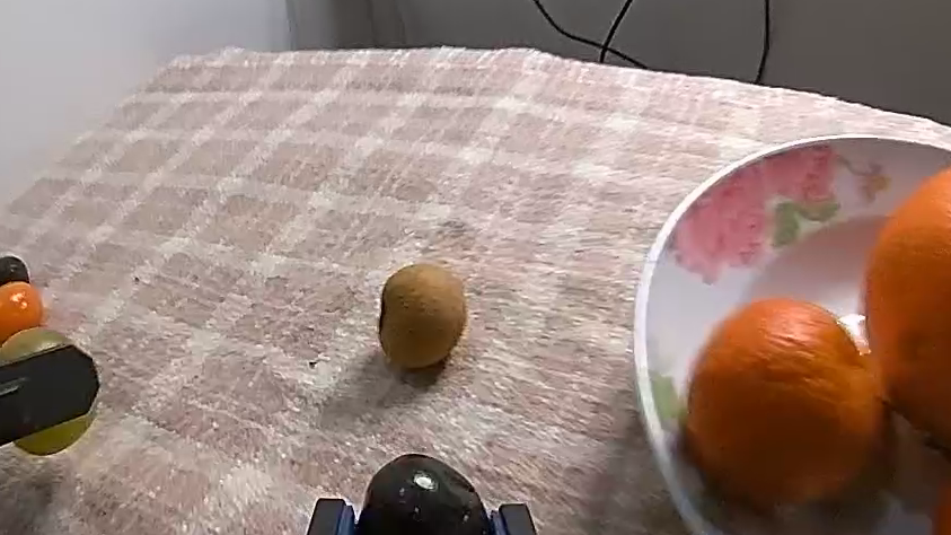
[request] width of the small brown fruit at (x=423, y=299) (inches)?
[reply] roughly 1 inch
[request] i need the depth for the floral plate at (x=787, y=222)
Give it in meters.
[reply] roughly 0.18 meters
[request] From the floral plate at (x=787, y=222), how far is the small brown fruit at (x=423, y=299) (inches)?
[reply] roughly 4 inches
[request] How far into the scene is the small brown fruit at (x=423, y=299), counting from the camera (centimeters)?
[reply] roughly 18 centimeters
